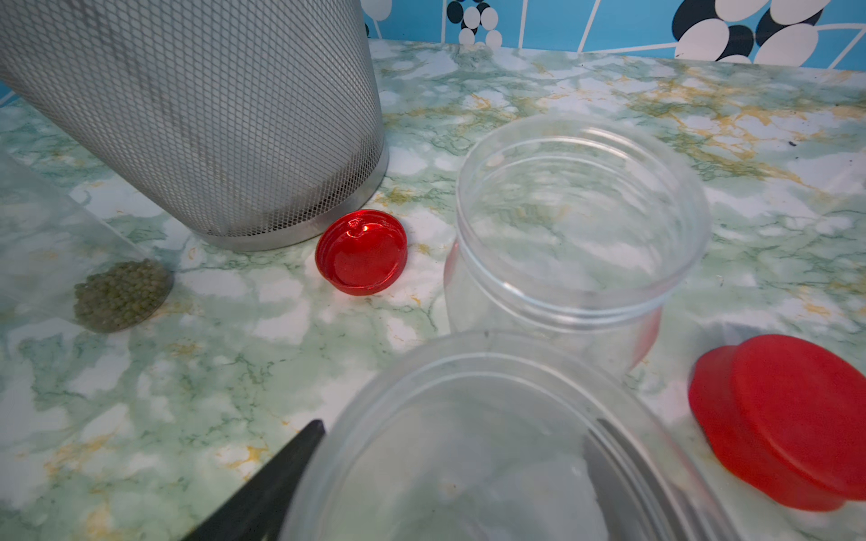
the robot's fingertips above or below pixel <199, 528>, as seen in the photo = above
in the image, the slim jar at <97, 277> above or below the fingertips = above
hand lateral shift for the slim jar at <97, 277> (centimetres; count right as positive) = -22
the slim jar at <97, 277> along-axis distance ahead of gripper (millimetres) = 97
